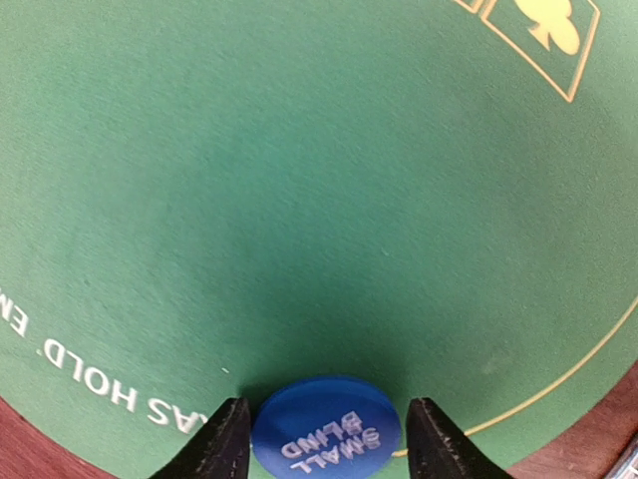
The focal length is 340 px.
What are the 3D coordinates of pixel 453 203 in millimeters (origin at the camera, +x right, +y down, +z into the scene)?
(36, -10, 91)

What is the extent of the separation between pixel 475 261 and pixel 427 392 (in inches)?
1.78

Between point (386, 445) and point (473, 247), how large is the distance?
0.066 meters

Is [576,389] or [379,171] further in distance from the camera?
[576,389]

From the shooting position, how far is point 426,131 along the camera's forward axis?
87mm

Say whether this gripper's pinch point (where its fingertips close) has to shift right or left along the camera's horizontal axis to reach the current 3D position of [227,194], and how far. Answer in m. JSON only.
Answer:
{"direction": "left", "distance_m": 0.027}

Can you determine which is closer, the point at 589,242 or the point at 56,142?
the point at 56,142

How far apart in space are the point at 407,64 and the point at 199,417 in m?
0.124

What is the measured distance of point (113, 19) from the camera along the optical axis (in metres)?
0.073

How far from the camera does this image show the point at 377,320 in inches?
3.69

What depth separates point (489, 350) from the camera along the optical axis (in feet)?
0.326

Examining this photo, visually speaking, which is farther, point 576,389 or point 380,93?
point 576,389

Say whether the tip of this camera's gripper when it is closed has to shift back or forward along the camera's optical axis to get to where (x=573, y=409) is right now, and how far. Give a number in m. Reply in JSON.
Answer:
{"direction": "forward", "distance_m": 0.019}

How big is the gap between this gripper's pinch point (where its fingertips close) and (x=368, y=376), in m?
0.018

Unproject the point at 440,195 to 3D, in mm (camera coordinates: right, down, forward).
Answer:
(32, -12, 90)

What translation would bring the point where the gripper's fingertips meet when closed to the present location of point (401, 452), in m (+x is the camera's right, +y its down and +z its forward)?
(0.026, 0.022, 0.009)

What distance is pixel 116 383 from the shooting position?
0.089 meters

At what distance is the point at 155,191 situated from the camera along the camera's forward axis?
0.083 meters

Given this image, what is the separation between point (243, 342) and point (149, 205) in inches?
1.83

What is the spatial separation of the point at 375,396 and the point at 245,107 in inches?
3.45

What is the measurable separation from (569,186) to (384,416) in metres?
0.097

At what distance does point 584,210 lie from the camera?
0.096 m

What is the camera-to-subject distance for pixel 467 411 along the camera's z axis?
10.3 centimetres

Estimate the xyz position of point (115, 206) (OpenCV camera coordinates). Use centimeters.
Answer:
(-5.8, -0.9, 8.2)

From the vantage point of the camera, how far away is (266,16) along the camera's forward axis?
7.8 centimetres
